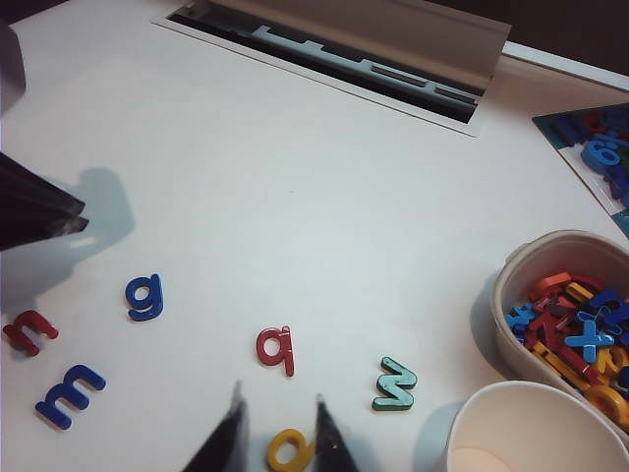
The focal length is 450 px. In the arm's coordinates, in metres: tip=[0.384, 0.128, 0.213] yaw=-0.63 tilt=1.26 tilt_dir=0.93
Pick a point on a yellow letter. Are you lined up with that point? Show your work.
Yellow letter: at (291, 449)
Spot straight below the gripper: below the picture
Gap right in the picture ~ -0.002 m
Gap up in the picture ~ 0.040 m
Picture right, in the arm's axes = (cos(yaw), sin(yaw)) = (cos(-0.63), sin(-0.63)) = (0.808, -0.589)
Picture up, in the arm's axes = (-sin(yaw), cos(yaw)) = (0.589, 0.808)
Move = gap right * picture right + gap up * picture up = -0.002 * (0.808, -0.589) + 0.040 * (0.589, 0.808) = (0.022, 0.033) m
Goal = tip + move = (0.384, 0.128) + (0.022, 0.033) = (0.406, 0.161) m
Distance to move = sqrt(0.022**2 + 0.033**2) = 0.040 m
Lined up (within 0.02 m)? 0.040 >= 0.02, so no
